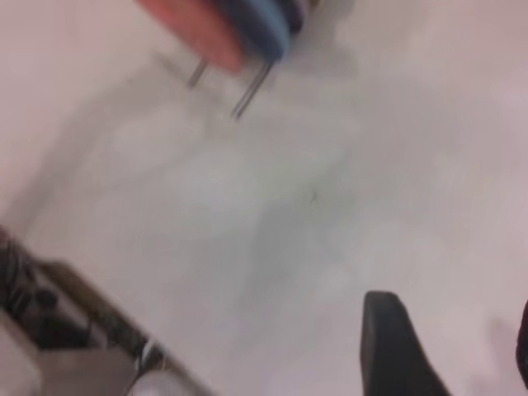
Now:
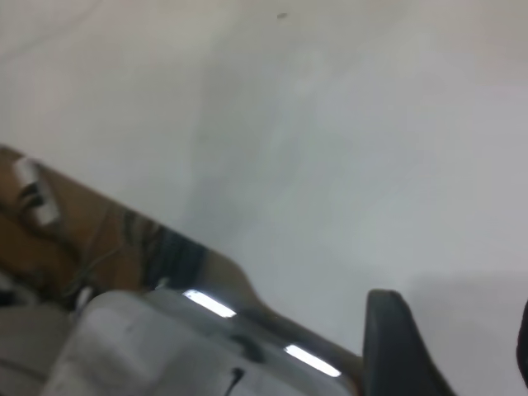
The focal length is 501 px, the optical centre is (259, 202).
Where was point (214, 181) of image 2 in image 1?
[240, 338]
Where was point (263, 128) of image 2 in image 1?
[292, 296]
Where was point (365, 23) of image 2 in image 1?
[405, 212]
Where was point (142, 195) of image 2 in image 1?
[175, 336]
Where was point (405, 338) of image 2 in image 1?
on the gripper
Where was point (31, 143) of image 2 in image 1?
[93, 263]
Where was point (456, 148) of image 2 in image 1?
[481, 367]
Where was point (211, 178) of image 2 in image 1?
[238, 334]
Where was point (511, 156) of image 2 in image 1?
out of view
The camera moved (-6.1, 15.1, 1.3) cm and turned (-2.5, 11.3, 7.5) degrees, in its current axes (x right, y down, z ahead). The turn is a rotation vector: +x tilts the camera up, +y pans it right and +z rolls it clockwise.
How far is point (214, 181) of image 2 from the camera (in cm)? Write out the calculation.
Match in image 1: (240, 338)
Lens distortion: small
Without the rotation = (240, 338) rotated by (2.5, -11.3, -7.5) degrees = (157, 326)
Shift in y = 326 - 181 = 145 px
Pixels from centre = 326 - 202 = 124 px
Depth = (focal length * move down - pixels from centre * move ahead) / shift = (501 * 15.1 - 124 * 1.3) / 145 = (7565.1 - 161.2) / 145 = 7403.9 / 145 = 51.1 cm
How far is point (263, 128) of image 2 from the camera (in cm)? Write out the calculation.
Match in image 1: (292, 296)
Lens distortion: small
Without the rotation = (292, 296) rotated by (2.5, -11.3, -7.5) degrees = (204, 275)
Shift in y = 275 - 128 = 147 px
Pixels from centre = 275 - 202 = 73 px
Depth = (focal length * move down - pixels from centre * move ahead) / shift = (501 * 15.1 - 73 * 1.3) / 147 = (7565.1 - 94.9) / 147 = 7470.2 / 147 = 50.8 cm
